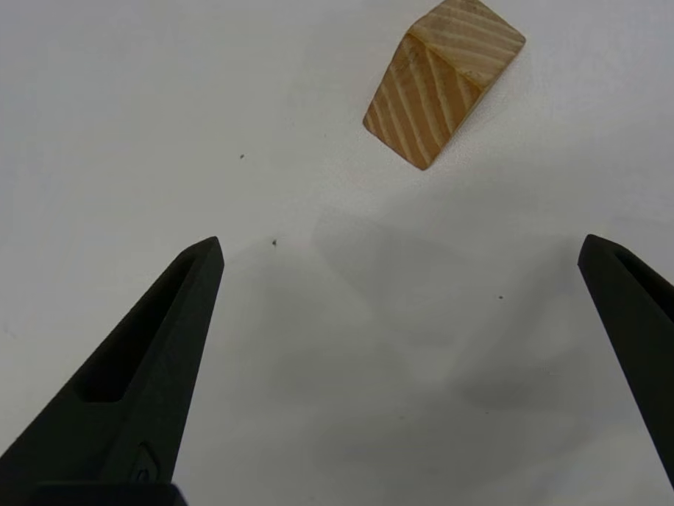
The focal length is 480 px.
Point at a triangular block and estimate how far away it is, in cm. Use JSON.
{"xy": [444, 104], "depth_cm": 12.6}
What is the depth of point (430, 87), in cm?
12.4
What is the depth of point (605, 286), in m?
0.11
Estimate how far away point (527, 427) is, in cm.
15.5
